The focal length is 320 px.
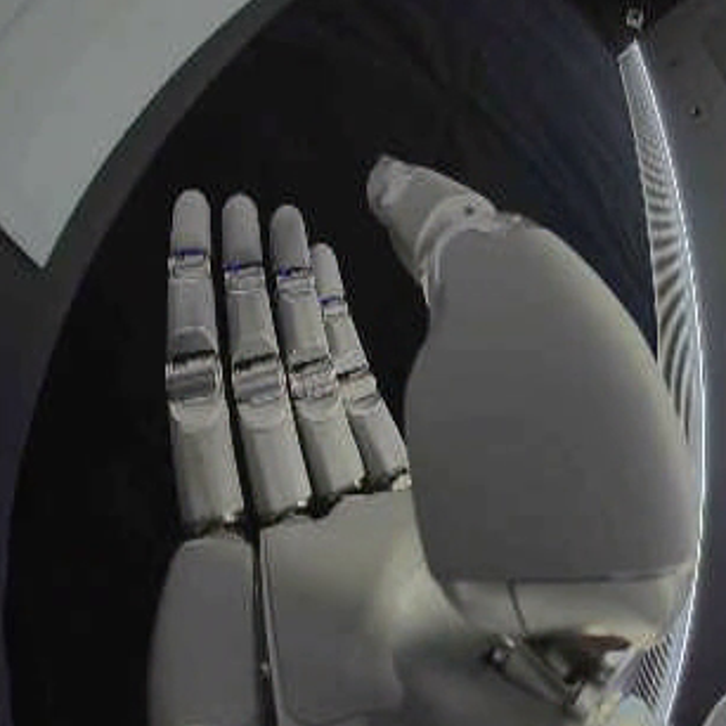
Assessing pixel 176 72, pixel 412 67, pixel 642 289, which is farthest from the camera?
pixel 642 289

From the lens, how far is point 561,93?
1047 mm

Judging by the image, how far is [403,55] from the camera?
2.470ft

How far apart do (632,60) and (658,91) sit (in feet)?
1.571

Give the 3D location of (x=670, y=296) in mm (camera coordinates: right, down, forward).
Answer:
(1456, -201, 1044)

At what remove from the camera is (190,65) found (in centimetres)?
18.9

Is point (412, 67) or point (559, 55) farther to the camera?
point (559, 55)

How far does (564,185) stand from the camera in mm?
956

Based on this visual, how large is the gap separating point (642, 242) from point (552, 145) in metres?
0.719

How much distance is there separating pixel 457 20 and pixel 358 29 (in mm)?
477

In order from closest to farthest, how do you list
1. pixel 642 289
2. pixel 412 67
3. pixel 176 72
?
pixel 176 72
pixel 412 67
pixel 642 289

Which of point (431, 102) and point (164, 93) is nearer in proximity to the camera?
point (164, 93)

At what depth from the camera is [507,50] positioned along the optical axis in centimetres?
94.2

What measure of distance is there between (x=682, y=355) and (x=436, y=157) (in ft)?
4.354

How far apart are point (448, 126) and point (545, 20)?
4.013ft

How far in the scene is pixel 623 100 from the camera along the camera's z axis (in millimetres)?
1339

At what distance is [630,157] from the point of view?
4.021ft

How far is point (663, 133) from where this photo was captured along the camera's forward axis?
113.4cm

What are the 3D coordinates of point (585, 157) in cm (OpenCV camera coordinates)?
(96.3, -71.0, 104.1)

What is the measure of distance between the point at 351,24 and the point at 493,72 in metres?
0.563

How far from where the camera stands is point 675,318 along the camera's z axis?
39.91 inches

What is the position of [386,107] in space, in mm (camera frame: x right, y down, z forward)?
(46, -530, 719)
